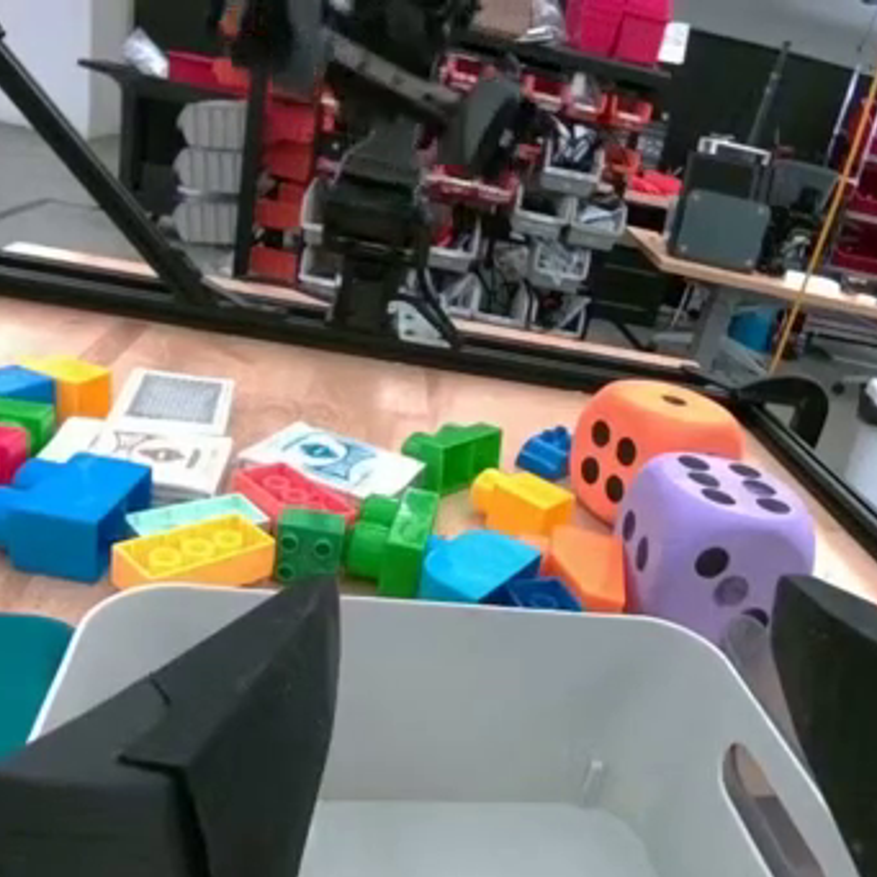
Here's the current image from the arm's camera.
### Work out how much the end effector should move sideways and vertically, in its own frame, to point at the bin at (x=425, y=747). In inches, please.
1.2 inches to the left, then 5.2 inches down.

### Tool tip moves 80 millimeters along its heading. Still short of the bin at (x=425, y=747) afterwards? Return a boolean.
true

